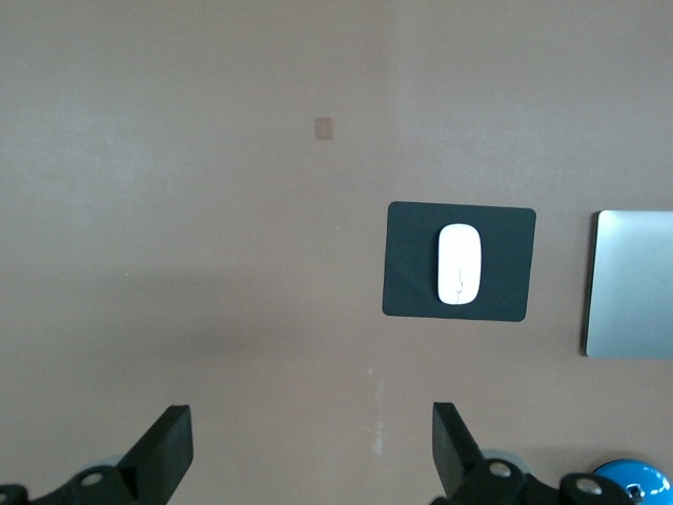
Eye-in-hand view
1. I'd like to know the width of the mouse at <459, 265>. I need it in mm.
59
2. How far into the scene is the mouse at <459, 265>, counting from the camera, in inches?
22.2
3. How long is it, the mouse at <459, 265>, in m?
0.114
